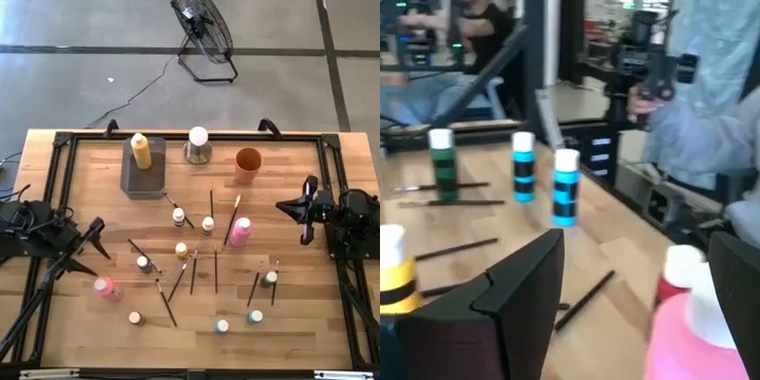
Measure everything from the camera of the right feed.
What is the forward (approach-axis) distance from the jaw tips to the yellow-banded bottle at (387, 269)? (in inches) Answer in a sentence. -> Moving straight along its axis, the tool tip reaches the level of the yellow-banded bottle at (387, 269) after 4.3 inches.
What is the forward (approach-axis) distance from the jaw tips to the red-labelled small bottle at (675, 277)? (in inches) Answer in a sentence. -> Moving straight along its axis, the tool tip reaches the level of the red-labelled small bottle at (675, 277) after 4.6 inches.
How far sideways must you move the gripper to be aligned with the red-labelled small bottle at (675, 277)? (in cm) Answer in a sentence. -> Measured left/right from the fingertips, the red-labelled small bottle at (675, 277) sits 3.8 centimeters to the right.
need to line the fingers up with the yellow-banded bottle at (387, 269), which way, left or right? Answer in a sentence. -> The lateral correction needed for the yellow-banded bottle at (387, 269) is to the left.
